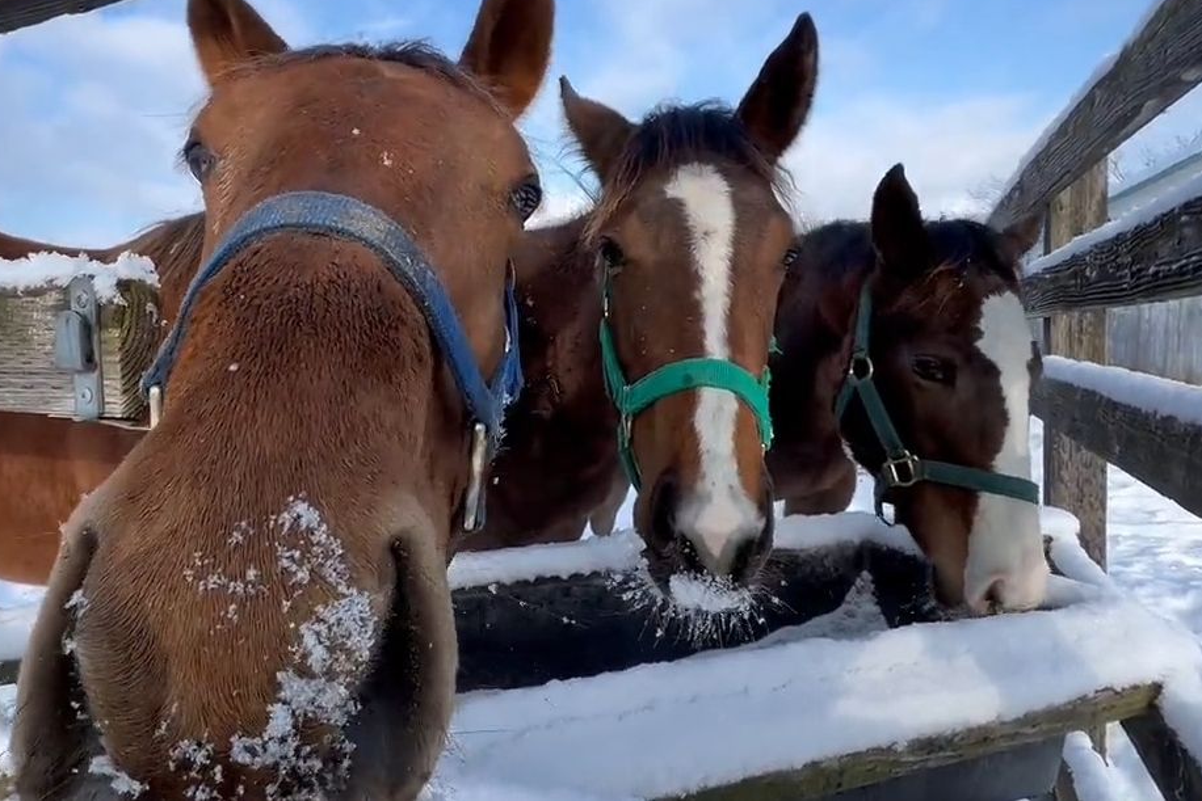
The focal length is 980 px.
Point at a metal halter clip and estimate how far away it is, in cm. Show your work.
Position in the image: (475, 479)
Endpoints: (471, 531), (482, 421)
Apparent size = sqrt((482 - 471)**2 + (531 - 421)**2) = 111 px
True size ~ 9.1 cm
Distance from the camera = focal length * true size / apparent size = 980 * 9.1 / 111 = 80.3 cm
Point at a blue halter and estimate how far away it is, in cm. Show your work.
Position in the image: (416, 286)
Endpoints: (234, 231), (518, 393)
Apparent size = sqrt((518 - 234)**2 + (393 - 231)**2) = 327 px
True size ~ 23.7 cm
Distance from the camera = focal length * true size / apparent size = 980 * 23.7 / 327 = 71.0 cm
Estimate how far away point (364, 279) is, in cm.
66.7
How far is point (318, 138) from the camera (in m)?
0.76
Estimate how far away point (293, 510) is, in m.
0.56
